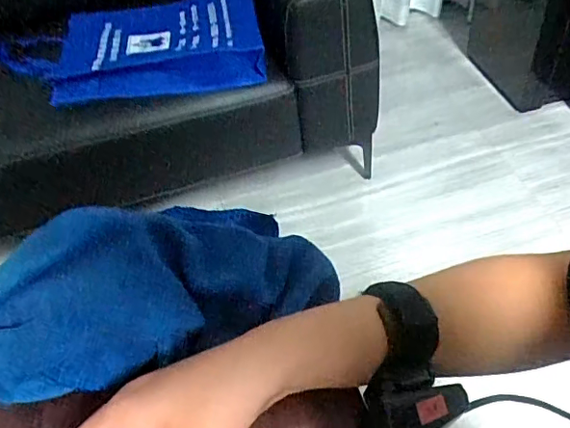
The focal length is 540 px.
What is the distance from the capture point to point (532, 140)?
5.276ft

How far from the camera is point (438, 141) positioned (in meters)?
1.66

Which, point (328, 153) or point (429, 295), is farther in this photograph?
point (328, 153)

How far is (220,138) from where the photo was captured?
1435mm

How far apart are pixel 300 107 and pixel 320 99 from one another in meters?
0.06

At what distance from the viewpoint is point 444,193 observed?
1543mm

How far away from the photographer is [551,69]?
3.866 feet

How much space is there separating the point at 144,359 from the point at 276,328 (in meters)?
0.09

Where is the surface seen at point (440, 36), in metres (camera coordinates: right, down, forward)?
(0.586, -0.670, 1.992)

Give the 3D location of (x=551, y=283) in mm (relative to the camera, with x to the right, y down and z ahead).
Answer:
(184, 48, 359)

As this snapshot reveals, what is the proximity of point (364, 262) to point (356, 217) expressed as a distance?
0.19m

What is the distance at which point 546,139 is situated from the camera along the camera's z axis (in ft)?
5.26

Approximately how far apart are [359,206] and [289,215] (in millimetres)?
203

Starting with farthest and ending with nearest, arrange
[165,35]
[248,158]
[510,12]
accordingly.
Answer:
[248,158] → [165,35] → [510,12]

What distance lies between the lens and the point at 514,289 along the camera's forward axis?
1.188 ft

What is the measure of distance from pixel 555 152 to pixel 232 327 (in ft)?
4.86

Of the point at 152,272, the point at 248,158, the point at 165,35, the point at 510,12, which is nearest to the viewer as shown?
the point at 152,272

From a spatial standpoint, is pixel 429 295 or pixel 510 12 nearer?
pixel 429 295

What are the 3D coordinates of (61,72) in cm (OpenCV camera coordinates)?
(-53.7, -34.0, 135.5)

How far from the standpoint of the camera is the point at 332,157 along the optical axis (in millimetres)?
1591

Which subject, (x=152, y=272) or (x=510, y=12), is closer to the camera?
(x=152, y=272)

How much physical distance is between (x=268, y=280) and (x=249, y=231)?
4.1 centimetres

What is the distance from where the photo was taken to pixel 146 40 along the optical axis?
4.423 feet
